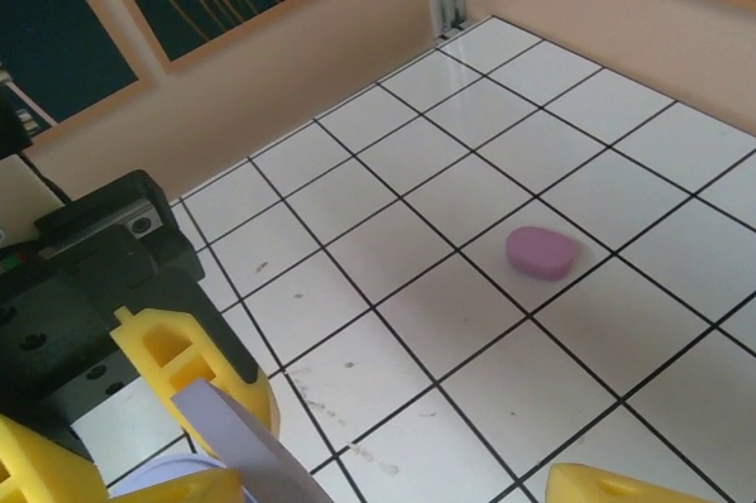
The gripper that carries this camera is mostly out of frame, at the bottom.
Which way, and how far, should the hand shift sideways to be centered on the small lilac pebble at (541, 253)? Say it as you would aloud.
Right by one hundred thirty-five millimetres.

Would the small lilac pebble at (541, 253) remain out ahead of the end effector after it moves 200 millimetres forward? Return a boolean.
True

